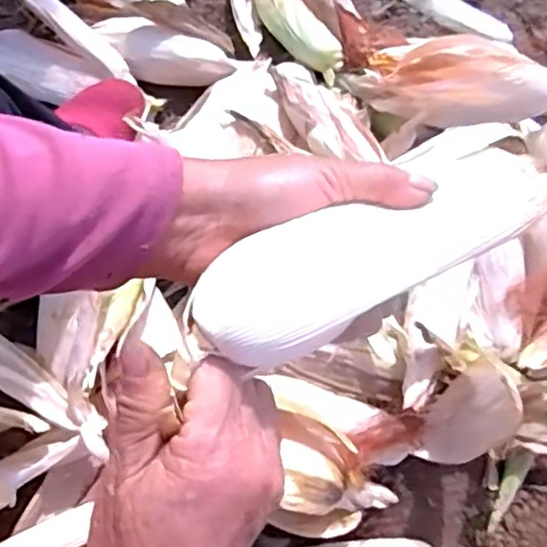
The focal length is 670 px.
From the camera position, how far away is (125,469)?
277mm

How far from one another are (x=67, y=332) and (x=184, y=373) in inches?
17.77

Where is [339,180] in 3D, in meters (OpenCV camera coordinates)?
(0.030, -0.044, 0.316)

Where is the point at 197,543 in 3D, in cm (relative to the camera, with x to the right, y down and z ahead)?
(-3.1, 10.4, 27.1)

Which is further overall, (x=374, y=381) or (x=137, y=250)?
(x=374, y=381)

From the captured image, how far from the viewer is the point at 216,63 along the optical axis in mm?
813

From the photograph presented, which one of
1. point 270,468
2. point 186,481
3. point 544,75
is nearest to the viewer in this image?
point 186,481

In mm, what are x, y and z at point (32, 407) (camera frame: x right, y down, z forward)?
(-242, 133, 667)

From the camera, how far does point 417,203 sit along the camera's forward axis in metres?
0.324

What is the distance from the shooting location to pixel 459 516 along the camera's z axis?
0.806 metres

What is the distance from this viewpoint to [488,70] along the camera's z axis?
735 millimetres

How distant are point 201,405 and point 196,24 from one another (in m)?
0.656

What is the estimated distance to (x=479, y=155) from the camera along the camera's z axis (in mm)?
364

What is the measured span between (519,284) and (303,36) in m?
0.394

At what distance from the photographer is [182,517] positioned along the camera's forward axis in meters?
0.266

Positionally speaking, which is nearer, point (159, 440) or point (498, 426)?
point (159, 440)

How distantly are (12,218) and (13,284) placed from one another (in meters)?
0.037

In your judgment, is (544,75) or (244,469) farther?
(544,75)

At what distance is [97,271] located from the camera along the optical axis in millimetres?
307

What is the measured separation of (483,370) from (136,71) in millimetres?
518

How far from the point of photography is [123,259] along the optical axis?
1.003 feet

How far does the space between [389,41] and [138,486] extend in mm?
711

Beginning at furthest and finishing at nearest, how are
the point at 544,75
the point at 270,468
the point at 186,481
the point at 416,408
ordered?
the point at 544,75
the point at 416,408
the point at 270,468
the point at 186,481
